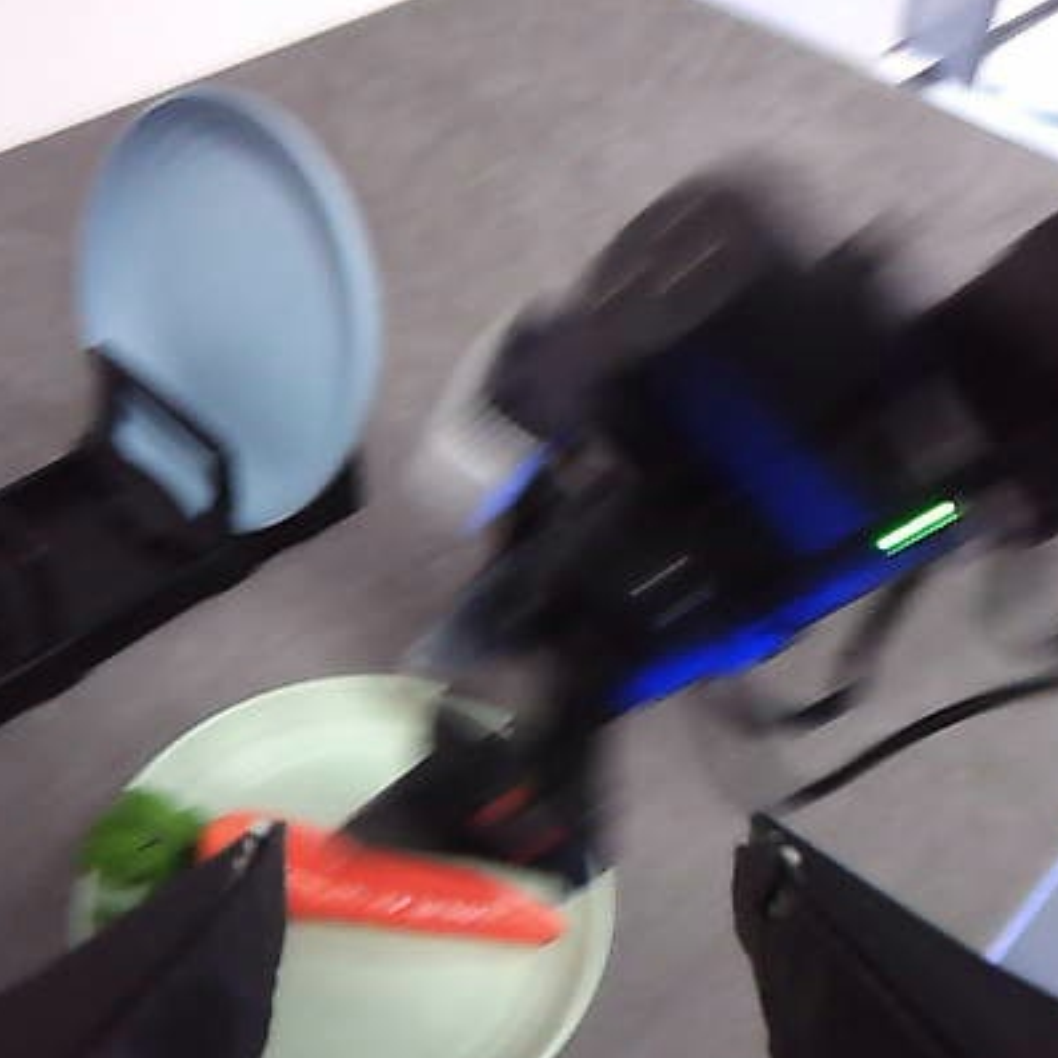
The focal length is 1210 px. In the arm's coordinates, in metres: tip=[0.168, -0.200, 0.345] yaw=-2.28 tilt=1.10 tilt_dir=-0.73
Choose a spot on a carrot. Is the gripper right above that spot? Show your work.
Carrot: at (350, 880)
Spot straight below the gripper: below the picture
Gap right in the picture ≈ -0.057 m
Gap up in the picture ≈ 0.180 m
Picture right, in the arm's axes = (cos(yaw), sin(yaw)) = (cos(-2.28), sin(-2.28)) = (-0.651, -0.759)
Picture up, in the arm's axes = (-sin(yaw), cos(yaw)) = (0.759, -0.651)
Move = gap right * picture right + gap up * picture up = -0.057 * (-0.651, -0.759) + 0.180 * (0.759, -0.651) = (0.174, -0.074) m
New position = tip + move = (0.168, -0.200) + (0.174, -0.074) = (0.342, -0.274) m
Length of the move = sqrt(0.174^2 + (-0.074)^2) = 0.189 m
Lined up (within 0.02 m)? 0.189 >= 0.02, so no
